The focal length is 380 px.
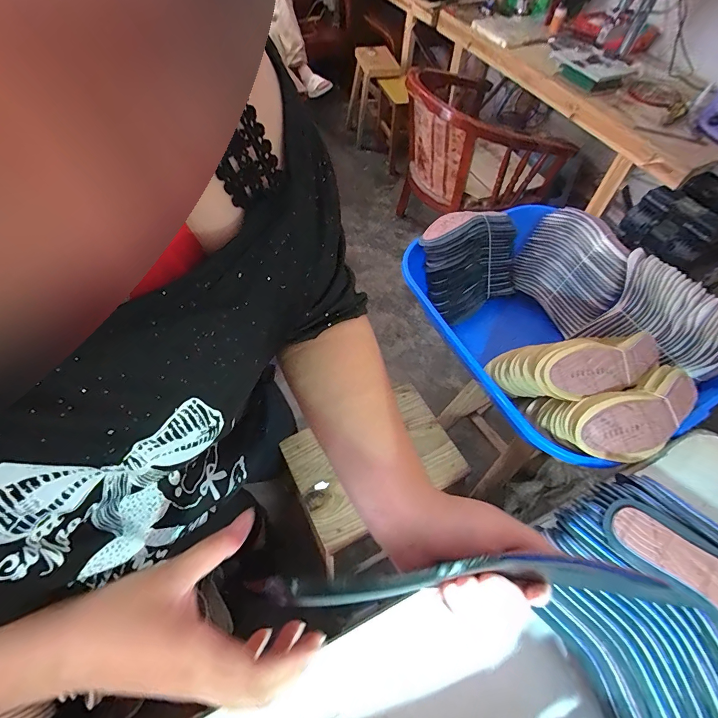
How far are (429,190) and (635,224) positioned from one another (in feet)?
2.635

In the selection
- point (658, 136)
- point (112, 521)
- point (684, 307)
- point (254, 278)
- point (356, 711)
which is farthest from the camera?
point (658, 136)

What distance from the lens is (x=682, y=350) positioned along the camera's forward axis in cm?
68.9

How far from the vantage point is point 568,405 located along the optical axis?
24.58 inches

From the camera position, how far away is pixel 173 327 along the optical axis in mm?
189

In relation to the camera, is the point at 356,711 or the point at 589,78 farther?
the point at 589,78

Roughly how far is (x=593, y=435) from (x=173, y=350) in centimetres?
60.7

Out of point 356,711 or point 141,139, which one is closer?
point 141,139

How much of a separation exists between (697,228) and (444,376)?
2.949 feet

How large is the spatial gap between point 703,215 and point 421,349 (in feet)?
3.248

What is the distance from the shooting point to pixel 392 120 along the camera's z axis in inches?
86.28

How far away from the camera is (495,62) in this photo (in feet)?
5.299

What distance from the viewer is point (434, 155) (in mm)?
1513

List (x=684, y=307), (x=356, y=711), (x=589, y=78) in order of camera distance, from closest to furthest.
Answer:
(x=356, y=711), (x=684, y=307), (x=589, y=78)

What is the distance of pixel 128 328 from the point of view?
0.578 feet

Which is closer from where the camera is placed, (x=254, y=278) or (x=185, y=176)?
(x=185, y=176)

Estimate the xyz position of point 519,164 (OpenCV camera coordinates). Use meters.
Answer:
(0.651, -0.789, 1.535)

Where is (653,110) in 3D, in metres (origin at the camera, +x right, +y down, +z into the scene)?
(0.920, -0.775, 1.179)

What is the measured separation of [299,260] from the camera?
0.250 m

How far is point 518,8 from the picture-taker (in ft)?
5.459

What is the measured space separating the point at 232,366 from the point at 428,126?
153.1cm

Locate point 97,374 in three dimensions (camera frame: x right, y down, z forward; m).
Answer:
(-0.125, 0.008, 0.181)

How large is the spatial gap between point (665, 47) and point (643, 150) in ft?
1.589
